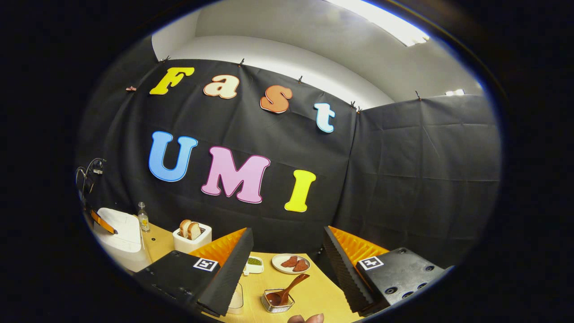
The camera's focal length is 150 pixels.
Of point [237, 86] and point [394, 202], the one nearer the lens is point [394, 202].
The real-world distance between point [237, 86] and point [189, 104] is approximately 347 mm.
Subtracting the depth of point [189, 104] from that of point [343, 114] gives 433 mm.
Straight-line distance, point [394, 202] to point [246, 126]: 1049 mm.
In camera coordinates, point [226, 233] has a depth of 708 mm.
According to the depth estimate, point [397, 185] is 712 mm from the camera.
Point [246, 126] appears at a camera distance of 797 mm.
